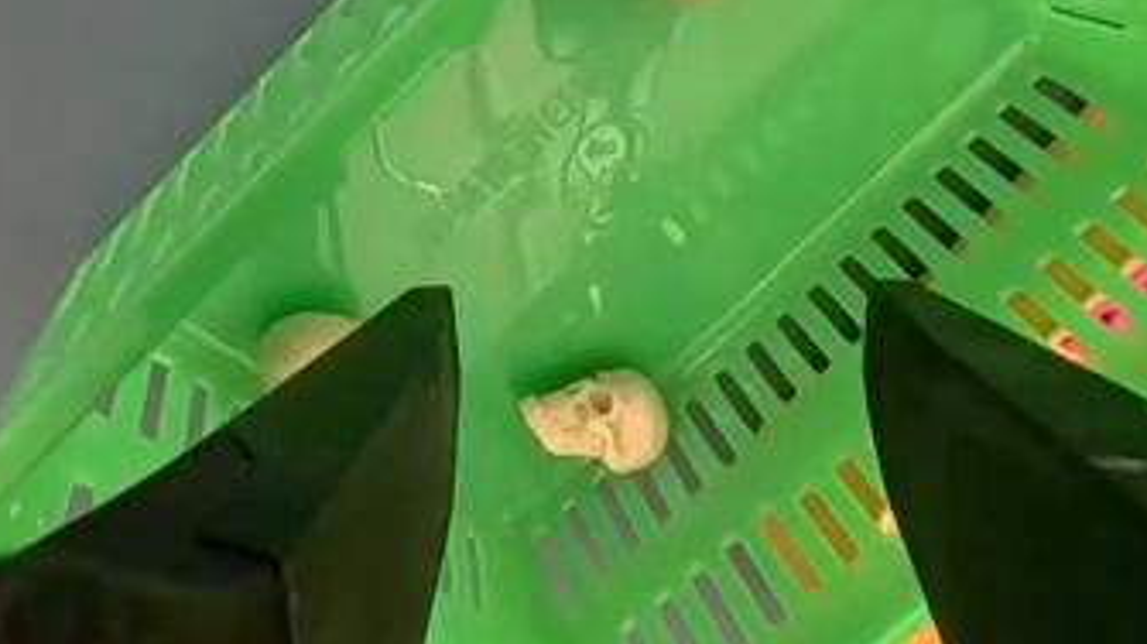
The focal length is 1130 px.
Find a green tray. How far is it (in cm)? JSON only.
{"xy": [1042, 94], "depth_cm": 17.7}
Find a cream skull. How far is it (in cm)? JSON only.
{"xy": [600, 419], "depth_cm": 17.4}
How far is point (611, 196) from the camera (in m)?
0.170
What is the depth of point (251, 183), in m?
0.091
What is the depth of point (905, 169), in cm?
18.1
